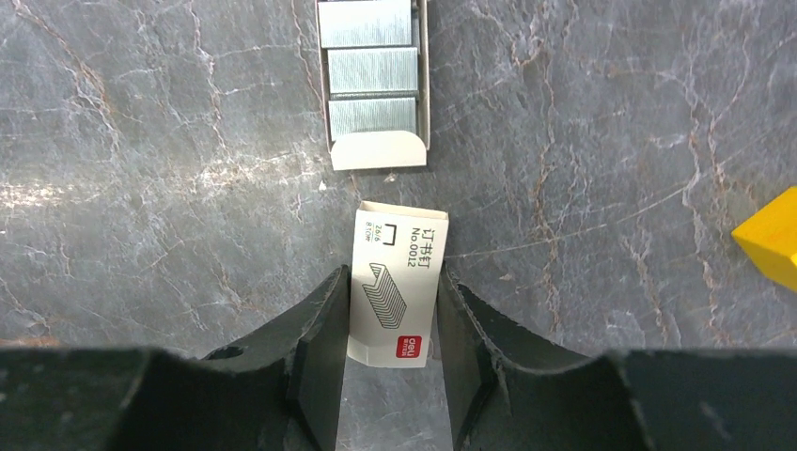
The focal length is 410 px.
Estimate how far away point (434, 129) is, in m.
0.137
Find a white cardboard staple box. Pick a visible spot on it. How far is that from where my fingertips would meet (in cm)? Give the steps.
Where the fingertips would meet: pixel (392, 272), depth: about 15.0 cm
White cardboard staple box: pixel (399, 232), depth: about 12.9 cm
Forward = object depth - fingertip depth = 12.9 - 15.0 = -2.1 cm
Right of the fingertips: about 0.3 cm
Down from the fingertips: about -1.5 cm
Straight-line distance = sqrt(forward^2 + right^2 + down^2) = sqrt((-2.1)^2 + 0.3^2 + (-1.5)^2) = 2.6 cm
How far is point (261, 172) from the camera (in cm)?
14.2
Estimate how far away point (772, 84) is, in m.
0.132
